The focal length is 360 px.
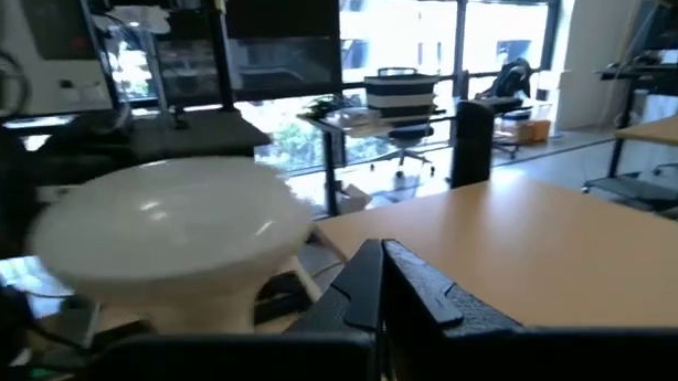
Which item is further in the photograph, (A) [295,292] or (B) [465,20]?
(B) [465,20]

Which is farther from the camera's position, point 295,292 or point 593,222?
point 593,222

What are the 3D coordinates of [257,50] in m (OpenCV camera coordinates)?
(-0.686, -1.189, 3.047)

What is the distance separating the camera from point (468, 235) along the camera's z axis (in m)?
0.752

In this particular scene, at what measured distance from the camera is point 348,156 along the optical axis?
11.348ft

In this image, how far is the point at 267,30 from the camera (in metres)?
3.017

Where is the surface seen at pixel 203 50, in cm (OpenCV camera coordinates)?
(-104.5, -108.6, 278.7)

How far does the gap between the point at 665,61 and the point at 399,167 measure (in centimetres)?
204.8

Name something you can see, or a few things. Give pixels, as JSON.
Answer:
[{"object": "globe", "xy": [171, 236]}]

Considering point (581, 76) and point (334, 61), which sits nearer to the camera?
point (334, 61)

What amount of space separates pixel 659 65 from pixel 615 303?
2.364 m

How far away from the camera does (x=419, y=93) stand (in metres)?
2.069

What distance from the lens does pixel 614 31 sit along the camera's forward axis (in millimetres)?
3977

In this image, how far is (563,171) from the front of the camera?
3.081 metres

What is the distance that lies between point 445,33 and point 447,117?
1863 mm

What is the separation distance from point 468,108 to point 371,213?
499mm

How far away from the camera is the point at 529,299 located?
0.549m

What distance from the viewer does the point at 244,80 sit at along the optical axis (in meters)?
3.076
